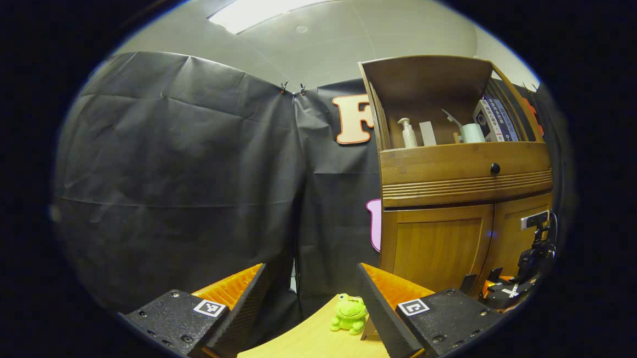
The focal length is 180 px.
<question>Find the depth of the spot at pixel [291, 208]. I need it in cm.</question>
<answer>64.7 centimetres.</answer>
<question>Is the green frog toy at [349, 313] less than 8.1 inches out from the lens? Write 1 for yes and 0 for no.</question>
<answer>0</answer>
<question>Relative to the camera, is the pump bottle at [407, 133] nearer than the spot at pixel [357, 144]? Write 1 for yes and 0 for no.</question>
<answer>1</answer>
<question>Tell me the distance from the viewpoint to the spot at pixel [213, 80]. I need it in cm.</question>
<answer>47.8 centimetres.</answer>
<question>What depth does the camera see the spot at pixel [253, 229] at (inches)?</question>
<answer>20.5 inches.</answer>
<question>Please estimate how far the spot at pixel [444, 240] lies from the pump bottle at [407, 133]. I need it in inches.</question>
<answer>18.4 inches.</answer>
